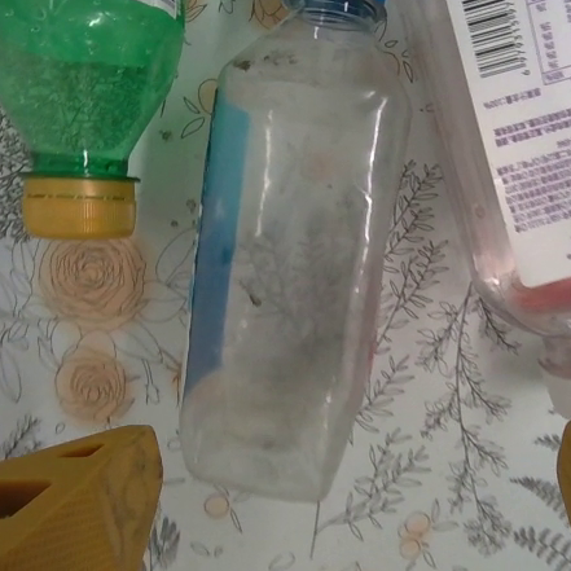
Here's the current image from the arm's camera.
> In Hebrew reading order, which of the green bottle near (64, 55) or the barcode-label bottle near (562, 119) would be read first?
the barcode-label bottle
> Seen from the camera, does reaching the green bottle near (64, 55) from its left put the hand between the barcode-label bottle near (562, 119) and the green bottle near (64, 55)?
no
